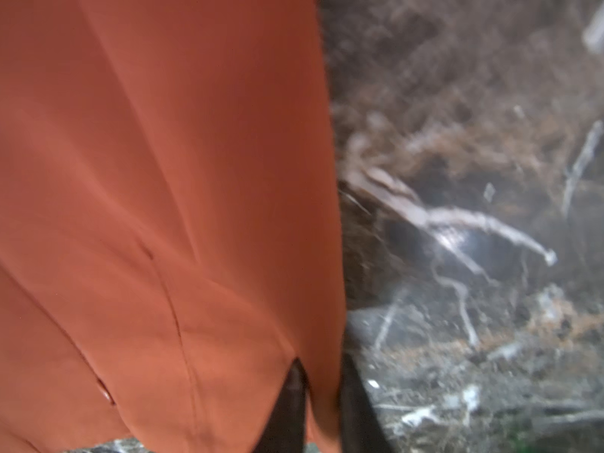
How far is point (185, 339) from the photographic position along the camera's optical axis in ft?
0.42

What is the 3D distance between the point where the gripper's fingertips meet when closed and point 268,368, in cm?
4.3

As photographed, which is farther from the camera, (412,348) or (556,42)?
(412,348)

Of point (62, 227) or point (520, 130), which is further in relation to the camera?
point (62, 227)

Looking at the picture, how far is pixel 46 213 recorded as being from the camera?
108 mm

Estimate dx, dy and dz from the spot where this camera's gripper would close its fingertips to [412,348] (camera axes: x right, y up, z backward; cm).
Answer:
(4.3, -0.2, -1.8)

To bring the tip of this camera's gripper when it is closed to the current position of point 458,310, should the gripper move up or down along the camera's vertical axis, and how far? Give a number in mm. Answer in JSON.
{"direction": "up", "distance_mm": 17}

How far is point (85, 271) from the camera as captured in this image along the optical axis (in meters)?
0.12

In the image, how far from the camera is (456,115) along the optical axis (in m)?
0.08

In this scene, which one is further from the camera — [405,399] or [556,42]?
[405,399]

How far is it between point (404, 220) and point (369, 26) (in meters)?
0.06

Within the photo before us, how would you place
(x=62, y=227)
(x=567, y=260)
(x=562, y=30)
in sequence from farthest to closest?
1. (x=62, y=227)
2. (x=567, y=260)
3. (x=562, y=30)

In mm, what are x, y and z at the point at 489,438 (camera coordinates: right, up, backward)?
(98, -102, -124)

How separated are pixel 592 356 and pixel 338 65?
5.86 inches

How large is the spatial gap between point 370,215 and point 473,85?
0.05 m

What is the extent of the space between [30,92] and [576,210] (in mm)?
184

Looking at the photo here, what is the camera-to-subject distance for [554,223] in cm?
8.2

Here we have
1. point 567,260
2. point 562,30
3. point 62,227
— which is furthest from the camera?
point 62,227

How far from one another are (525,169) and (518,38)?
36mm

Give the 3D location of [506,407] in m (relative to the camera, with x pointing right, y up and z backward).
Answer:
(0.099, -0.082, -0.115)

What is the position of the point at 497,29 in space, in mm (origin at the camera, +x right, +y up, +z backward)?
(56, 52, -68)

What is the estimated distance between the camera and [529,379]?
107 millimetres

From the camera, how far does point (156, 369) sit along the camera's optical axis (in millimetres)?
139

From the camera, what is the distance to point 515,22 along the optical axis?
0.07 metres

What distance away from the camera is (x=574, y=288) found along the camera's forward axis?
0.09 meters

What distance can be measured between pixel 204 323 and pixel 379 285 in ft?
0.27

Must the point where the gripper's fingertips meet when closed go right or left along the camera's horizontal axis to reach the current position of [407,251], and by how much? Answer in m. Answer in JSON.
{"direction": "right", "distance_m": 0.034}
